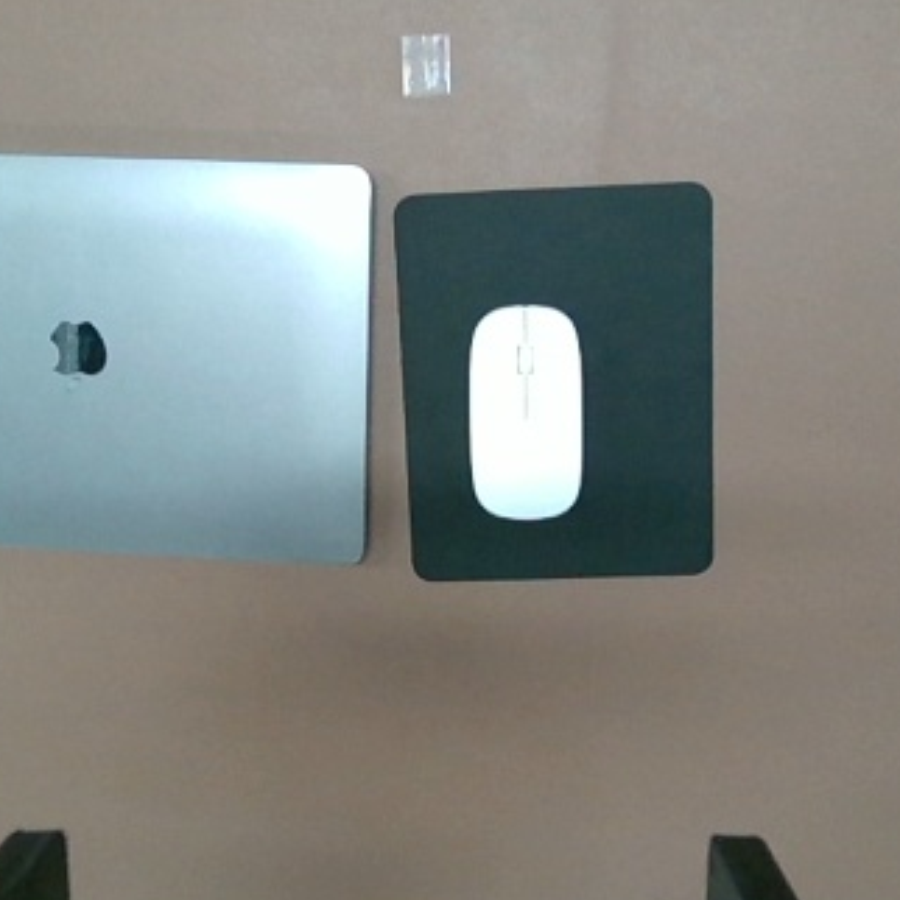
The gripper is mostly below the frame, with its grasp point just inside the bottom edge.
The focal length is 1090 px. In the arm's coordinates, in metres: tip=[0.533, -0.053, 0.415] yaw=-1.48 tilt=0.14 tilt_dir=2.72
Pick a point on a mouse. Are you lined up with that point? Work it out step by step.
Mouse: at (526, 440)
Where the gripper would land: (492, 403)
Gap right in the picture ≈ 0.018 m
Gap up in the picture ≈ -0.021 m
Picture right, in the arm's axes = (cos(yaw), sin(yaw)) = (cos(-1.48), sin(-1.48)) = (0.091, -0.996)
Picture up, in the arm's axes = (-sin(yaw), cos(yaw)) = (0.996, 0.091)
Move = gap right · picture right + gap up · picture up = 0.018 · (0.091, -0.996) + (-0.021) · (0.996, 0.091) = (-0.019, -0.020) m
New position = tip + move = (0.533, -0.053) + (-0.019, -0.020) = (0.514, -0.073) m
Length of the move = √((-0.019)² + (-0.020)²) = 0.028 m
Lined up (within 0.02 m)? 0.028 ≥ 0.02, so no
